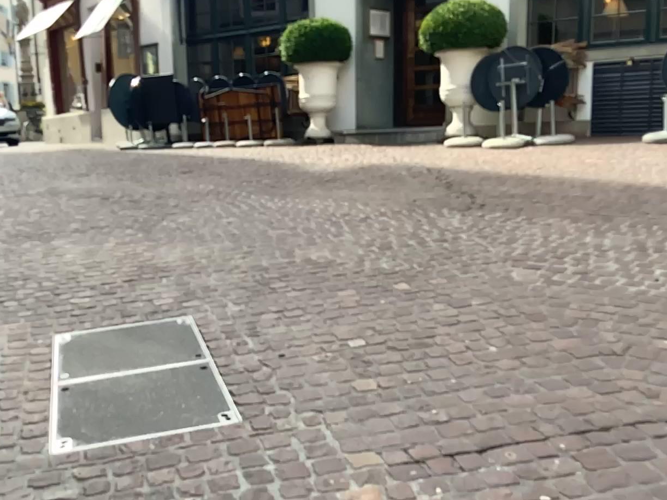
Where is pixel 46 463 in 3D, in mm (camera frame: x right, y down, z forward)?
(-929, 692, 2744)

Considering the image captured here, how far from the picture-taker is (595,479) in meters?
2.53

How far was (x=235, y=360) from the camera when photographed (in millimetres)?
3600

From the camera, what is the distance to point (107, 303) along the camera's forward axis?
449cm

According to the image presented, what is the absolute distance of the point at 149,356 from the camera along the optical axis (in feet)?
12.1

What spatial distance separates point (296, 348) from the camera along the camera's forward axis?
146 inches

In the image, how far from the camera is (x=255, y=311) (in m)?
4.27

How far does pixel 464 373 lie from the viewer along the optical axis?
3.35 metres

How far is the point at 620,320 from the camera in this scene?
12.6 ft

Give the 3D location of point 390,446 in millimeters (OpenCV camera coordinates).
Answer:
(183, 631, 2772)

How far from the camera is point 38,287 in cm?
482

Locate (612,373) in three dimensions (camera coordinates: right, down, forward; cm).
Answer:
(103, 46, 328)
